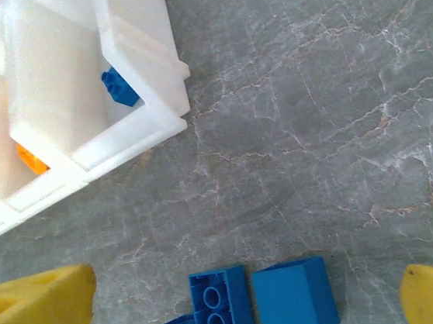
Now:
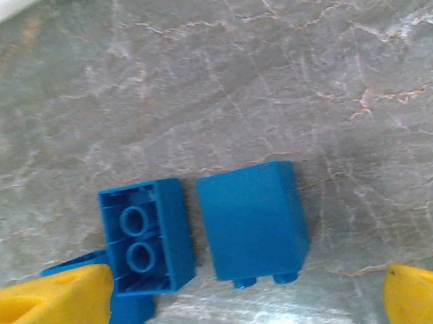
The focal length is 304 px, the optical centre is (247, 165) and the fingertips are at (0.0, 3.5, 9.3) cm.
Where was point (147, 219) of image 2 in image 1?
[220, 297]
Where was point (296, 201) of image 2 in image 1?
[326, 288]
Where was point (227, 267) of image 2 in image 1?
out of view
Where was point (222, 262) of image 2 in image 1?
out of view
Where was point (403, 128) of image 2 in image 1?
[403, 235]
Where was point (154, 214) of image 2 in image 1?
[225, 292]
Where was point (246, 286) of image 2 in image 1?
out of view
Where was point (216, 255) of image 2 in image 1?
out of view
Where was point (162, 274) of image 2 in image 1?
out of view
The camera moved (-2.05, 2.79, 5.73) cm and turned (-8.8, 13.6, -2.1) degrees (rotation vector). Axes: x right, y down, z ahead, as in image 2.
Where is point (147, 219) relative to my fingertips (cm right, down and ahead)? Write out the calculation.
Match in image 1: (220, 297)
Lens distortion: small
Corrected for the turn = (220, 297) rotated by (8.8, -13.6, 2.1) degrees = (144, 247)
Disparity in y = 247 - 219 = 28 px
Pixels from centre = 247 - 165 = 82 px
Depth = (focal length * move down - pixels from centre * move ahead) / disparity = (304 * 2.79 - 82 * 5.73) / 28 = (848.16 - 469.86) / 28 = 378.3 / 28 = 13.5 cm
Right of the camera = (x - centre x) * depth / focal length = (147 - 247) * 13.5 / 304 = -4.4 cm
Down from the camera = (y - centre y) * depth / focal length = (219 - 165) * 13.5 / 304 = 2.4 cm
From the fingertips = (right, down, depth) - fingertips = (-4.4, 2.4, 13.5) - (0.0, 3.5, 9.3) = (-4.4, -1.1, 4.2) cm
Between the fingers? no
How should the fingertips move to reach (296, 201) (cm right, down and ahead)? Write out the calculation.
Match in image 1: (326, 288)
Lens distortion: small
Corrected for the turn = (326, 288) rotated by (8.8, -13.6, 2.1) degrees = (247, 235)
Disparity in x = 247 - 296 = -49 px
Pixels from centre = 247 - 247 = 0 px
Depth = (focal length * move right - pixels from centre * move ahead) / disparity = (304 * (-2.05) - 0 * 5.73) / (-49) = (-623.2 - 0) / (-49) = -623.2 / (-49) = 12.7 cm
Right of the camera = (x - centre x) * depth / focal length = (296 - 247) * 12.7 / 304 = 2.0 cm
Down from the camera = (y - centre y) * depth / focal length = (201 - 165) * 12.7 / 304 = 1.5 cm
From the fingertips = (right, down, depth) - fingertips = (2.0, 1.5, 12.7) - (0.0, 3.5, 9.3) = (2.0, -2.0, 3.4) cm
Between the fingers? no
